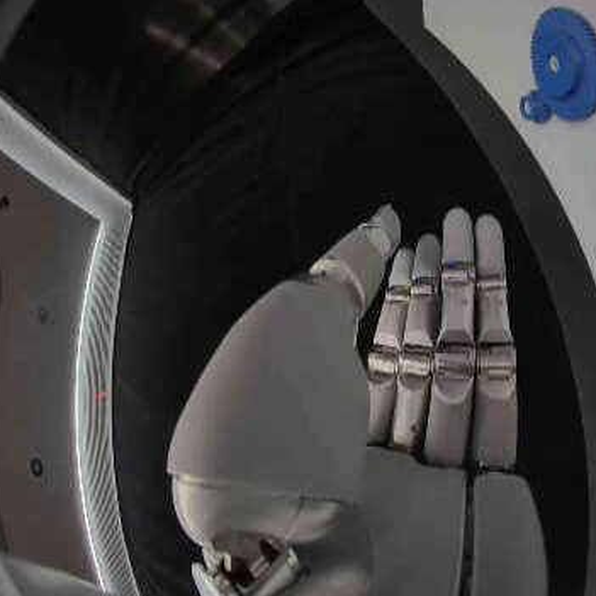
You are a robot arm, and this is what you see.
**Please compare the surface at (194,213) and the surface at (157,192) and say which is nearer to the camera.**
The surface at (194,213).

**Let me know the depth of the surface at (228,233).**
877 mm.

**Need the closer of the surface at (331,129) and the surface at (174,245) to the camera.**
The surface at (331,129).

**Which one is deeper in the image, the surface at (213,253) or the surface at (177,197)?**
The surface at (177,197).

